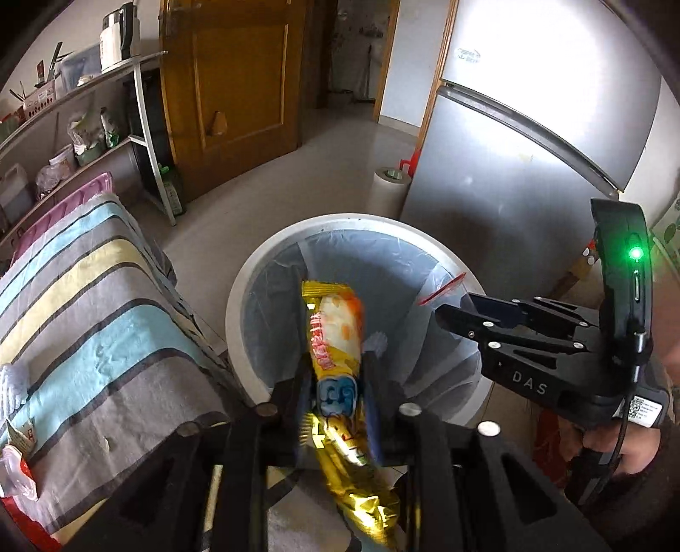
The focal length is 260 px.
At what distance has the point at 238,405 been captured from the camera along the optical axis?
6.66 inches

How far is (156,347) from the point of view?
0.132 meters

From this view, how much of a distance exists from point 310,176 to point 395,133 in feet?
3.985

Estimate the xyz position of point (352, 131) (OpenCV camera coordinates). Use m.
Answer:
(0.130, -1.274, 1.794)

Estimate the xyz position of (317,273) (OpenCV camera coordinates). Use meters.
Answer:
(-0.022, -0.022, 0.301)

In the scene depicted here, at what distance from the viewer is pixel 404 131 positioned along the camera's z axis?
2.020 meters

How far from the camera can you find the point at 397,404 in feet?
0.263

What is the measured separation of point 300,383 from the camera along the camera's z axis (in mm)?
93

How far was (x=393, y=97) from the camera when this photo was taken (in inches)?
71.13

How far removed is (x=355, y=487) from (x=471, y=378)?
15.8cm

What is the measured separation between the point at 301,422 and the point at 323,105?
9.745 feet

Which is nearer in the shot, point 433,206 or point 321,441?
point 321,441

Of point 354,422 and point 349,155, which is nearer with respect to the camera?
point 354,422

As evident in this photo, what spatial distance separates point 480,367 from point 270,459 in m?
0.196

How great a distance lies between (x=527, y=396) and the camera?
0.092 metres

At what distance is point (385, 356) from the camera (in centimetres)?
36.6

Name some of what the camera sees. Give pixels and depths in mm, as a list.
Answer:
- bin [238,297]: 204 mm
- snack wrapper [336,340]: 112 mm

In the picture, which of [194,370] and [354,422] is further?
[194,370]
